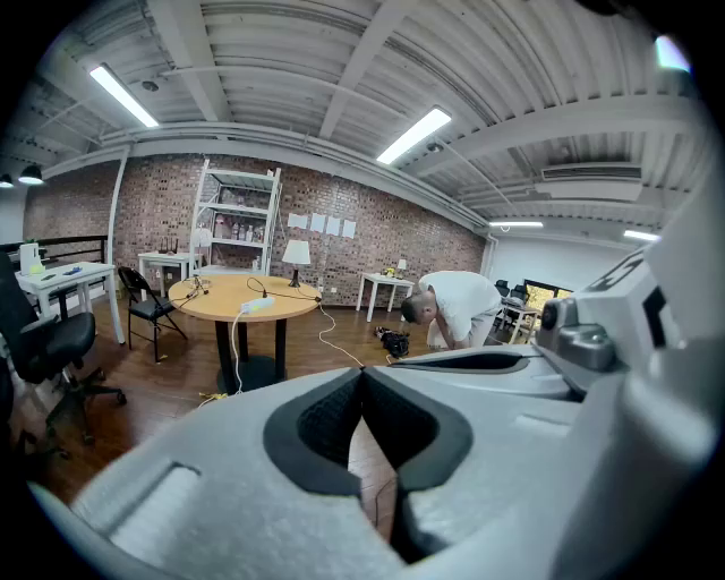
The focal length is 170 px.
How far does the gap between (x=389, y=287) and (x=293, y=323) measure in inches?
81.37

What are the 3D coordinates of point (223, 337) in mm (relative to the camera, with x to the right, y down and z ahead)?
(-817, 298, 834)

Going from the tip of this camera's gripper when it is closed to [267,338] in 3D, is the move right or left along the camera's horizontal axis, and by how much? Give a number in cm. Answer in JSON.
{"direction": "left", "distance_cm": 108.6}

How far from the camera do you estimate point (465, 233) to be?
434.3 centimetres

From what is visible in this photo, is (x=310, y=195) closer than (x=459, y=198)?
Yes

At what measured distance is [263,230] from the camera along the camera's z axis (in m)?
2.008

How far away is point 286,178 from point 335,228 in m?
1.167

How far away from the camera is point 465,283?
104.9 cm

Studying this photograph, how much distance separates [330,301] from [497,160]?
3754mm

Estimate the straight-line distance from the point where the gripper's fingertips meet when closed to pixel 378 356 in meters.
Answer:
1.951

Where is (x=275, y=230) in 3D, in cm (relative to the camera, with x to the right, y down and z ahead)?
(-136.3, -89.5, 248.6)

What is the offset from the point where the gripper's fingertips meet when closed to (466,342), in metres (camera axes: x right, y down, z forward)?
(0.722, 0.338, 0.954)

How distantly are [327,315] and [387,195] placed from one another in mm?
2551

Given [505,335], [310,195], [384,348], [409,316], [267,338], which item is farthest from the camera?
[505,335]

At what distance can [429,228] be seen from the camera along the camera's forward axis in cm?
374.3

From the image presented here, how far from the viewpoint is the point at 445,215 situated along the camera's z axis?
152.45 inches

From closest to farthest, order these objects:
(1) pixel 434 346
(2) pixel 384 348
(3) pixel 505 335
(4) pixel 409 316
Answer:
(4) pixel 409 316 < (1) pixel 434 346 < (2) pixel 384 348 < (3) pixel 505 335

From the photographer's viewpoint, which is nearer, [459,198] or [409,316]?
[409,316]

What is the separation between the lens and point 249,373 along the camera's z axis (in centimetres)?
119.8

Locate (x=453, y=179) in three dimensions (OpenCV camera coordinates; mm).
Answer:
(1884, -2208, 2943)

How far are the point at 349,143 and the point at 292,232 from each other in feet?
5.941

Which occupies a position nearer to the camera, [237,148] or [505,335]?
[237,148]

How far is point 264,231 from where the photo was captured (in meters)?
2.020

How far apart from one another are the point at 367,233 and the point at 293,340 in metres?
2.252

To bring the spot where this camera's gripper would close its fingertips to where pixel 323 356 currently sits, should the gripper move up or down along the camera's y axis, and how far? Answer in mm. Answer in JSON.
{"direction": "down", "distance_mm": 678}

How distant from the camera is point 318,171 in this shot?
8.256 feet

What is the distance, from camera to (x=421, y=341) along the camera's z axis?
2451 millimetres
